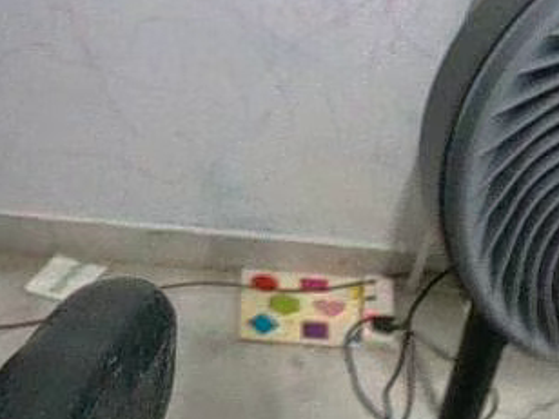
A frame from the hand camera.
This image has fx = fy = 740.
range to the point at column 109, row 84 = 117.1 centimetres.
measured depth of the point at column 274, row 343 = 117.2 centimetres.
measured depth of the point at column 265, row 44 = 115.1 centimetres.
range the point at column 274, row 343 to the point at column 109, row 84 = 46.7 centimetres.
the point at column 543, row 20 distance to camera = 34.4 centimetres.
